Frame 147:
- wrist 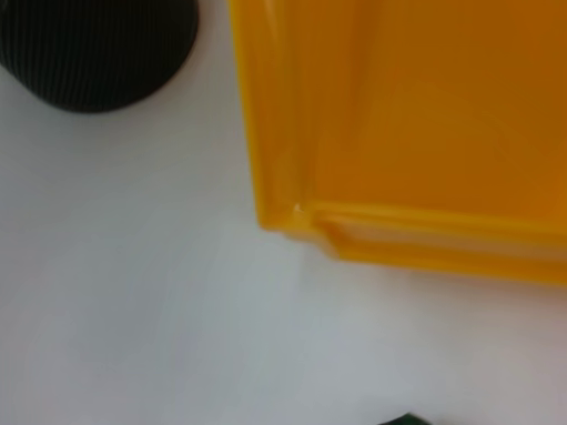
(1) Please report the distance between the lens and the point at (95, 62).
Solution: 0.233 m
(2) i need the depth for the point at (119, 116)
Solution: 0.256 m
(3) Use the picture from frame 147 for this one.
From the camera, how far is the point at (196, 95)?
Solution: 0.254 m
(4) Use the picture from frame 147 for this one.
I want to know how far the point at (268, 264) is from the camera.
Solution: 0.230 m
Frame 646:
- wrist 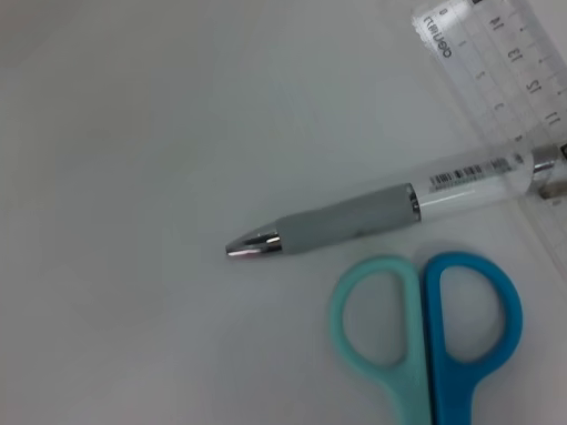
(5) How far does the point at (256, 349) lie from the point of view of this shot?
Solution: 0.192 m
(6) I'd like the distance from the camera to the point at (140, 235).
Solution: 0.199 m
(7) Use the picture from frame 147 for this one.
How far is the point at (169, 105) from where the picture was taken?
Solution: 0.254 m
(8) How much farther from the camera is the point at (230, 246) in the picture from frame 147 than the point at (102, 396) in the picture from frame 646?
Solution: 0.039 m
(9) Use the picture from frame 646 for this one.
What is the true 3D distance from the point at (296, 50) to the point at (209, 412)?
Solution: 0.108 m
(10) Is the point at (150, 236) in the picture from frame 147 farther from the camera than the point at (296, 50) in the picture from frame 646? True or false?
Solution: True
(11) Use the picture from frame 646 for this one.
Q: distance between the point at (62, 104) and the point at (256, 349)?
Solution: 0.094 m
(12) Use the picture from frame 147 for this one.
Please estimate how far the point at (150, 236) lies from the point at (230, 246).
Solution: 0.030 m
